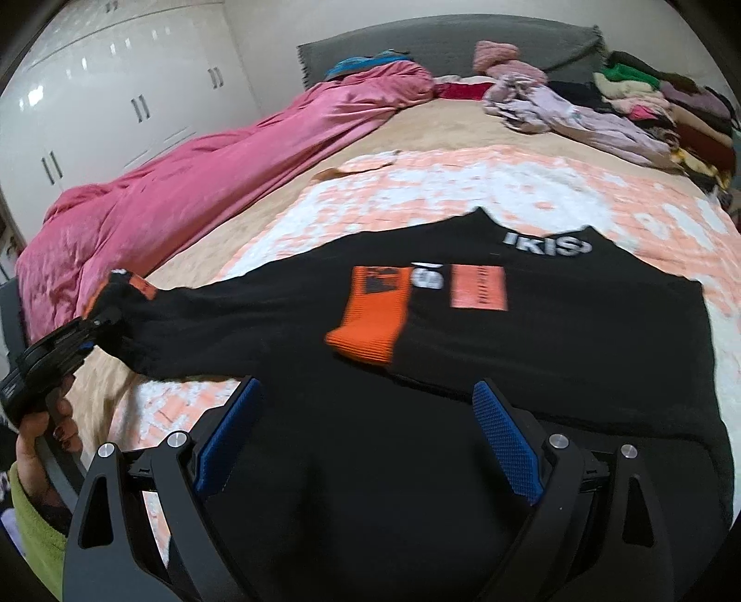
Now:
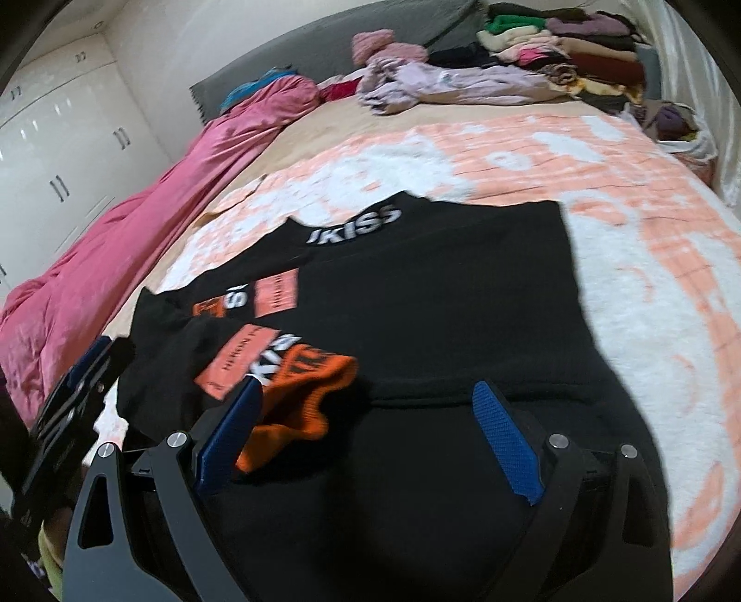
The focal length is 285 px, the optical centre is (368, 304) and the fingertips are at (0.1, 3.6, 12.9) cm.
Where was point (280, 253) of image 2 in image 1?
[473, 243]
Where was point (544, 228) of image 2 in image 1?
[695, 305]
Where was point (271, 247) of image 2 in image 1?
[461, 232]
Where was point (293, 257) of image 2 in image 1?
[491, 253]
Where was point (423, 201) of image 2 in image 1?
[610, 243]
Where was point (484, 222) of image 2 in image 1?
[658, 283]
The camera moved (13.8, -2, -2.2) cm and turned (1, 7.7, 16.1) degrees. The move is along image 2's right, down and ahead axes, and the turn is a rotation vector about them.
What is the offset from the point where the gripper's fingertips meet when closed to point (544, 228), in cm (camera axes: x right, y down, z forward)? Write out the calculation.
Same point in image 1: (695, 305)
Lens distortion: too large to triangulate
Estimated depth ≈ 19.2 cm
Right of the camera ≈ 14.3 cm
Down from the camera ≈ -6.1 cm
From the fingertips = (right, down, depth) - fingertips = (14.3, -6.1, 19.2) - (0.1, 3.6, 12.9) = (14.2, -9.7, 6.3) cm
Between the fingers? no
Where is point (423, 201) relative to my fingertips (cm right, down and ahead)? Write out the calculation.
Same point in image 1: (610, 243)
Lens distortion: too large to triangulate
Estimated depth ≈ 26.3 cm
Right of the camera ≈ 5.4 cm
Down from the camera ≈ -10.2 cm
From the fingertips = (right, down, depth) - fingertips = (5.4, -10.2, 26.3) - (0.1, 3.6, 12.9) = (5.3, -13.8, 13.4) cm
Between the fingers? no
